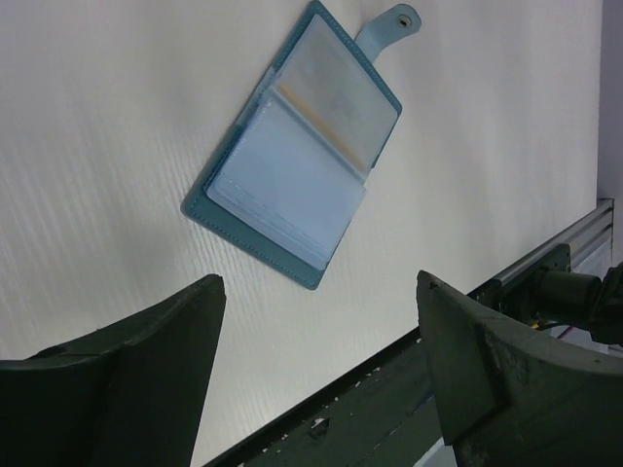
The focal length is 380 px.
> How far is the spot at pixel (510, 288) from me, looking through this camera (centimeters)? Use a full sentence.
Seen from the camera, the spot at pixel (510, 288) lies at a depth of 43.0 centimeters.
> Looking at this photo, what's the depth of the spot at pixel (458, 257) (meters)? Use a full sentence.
The depth of the spot at pixel (458, 257) is 0.370 meters.
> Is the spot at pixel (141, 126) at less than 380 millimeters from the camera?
yep
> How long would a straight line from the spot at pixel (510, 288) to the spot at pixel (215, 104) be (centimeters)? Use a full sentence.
The real-world distance between the spot at pixel (510, 288) and the spot at pixel (215, 104) is approximately 37.9 centimeters.
